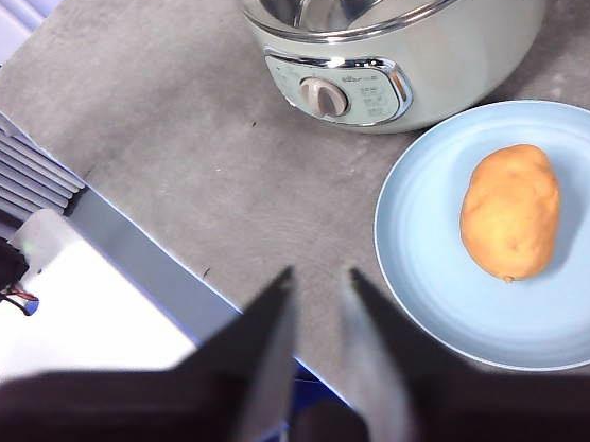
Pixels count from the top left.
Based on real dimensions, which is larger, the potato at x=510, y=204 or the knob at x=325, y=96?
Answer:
The potato
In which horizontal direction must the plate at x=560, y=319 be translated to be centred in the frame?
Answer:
Left
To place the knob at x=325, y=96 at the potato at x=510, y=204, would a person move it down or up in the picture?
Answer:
Down
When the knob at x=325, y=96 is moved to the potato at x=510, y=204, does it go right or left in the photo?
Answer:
Right
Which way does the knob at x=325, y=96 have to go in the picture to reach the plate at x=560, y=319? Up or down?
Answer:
Down
